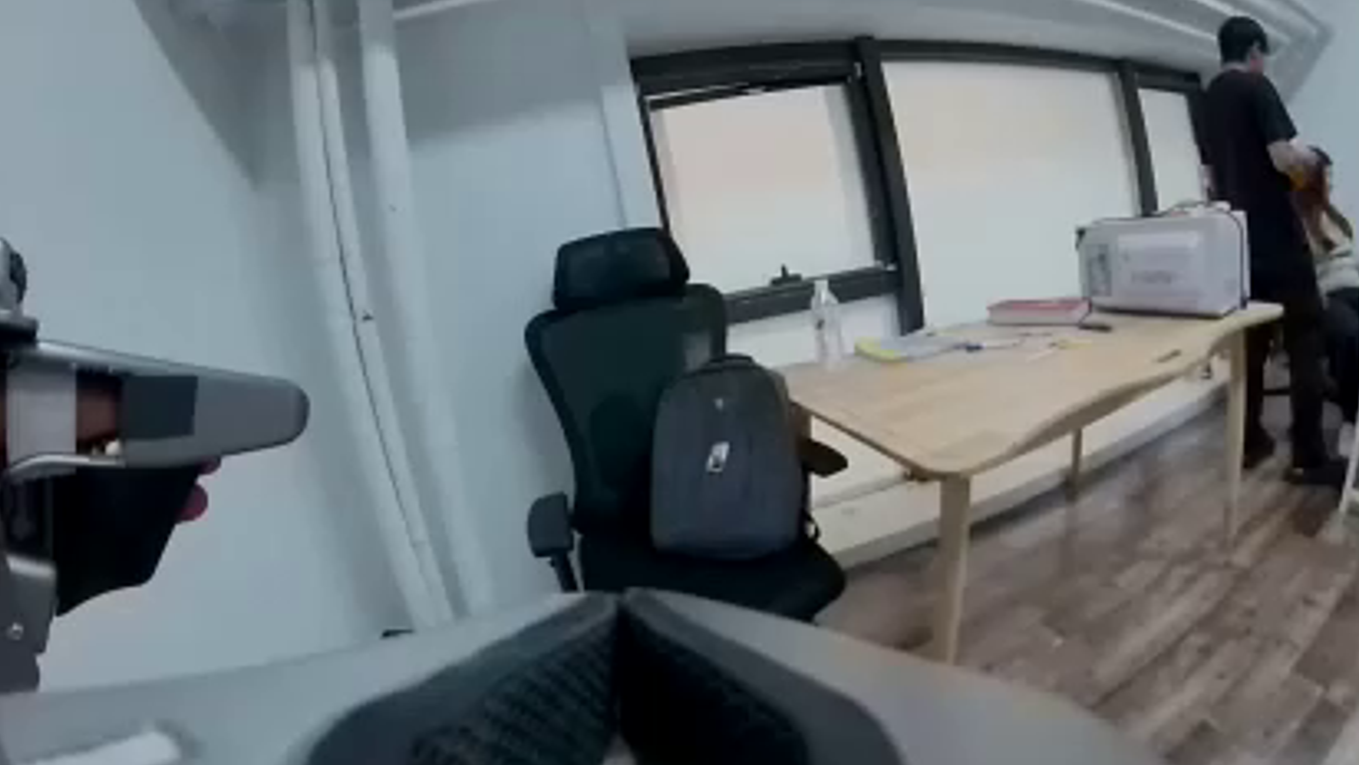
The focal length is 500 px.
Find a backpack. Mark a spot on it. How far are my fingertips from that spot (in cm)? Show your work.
Where the fingertips would meet: at (588, 582), depth ~ 10.7 cm
Backpack: at (730, 483), depth ~ 104.2 cm
Forward = object depth - fingertip depth = 104.2 - 10.7 = 93.5 cm
Right of the fingertips ~ 24.6 cm
Down from the fingertips ~ 23.9 cm
Distance = sqrt(forward**2 + right**2 + down**2) = sqrt(93.5**2 + 24.6**2 + 23.9**2) = 99.6 cm
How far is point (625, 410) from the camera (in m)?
1.258
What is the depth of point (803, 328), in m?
1.745
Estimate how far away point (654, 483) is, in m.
1.123
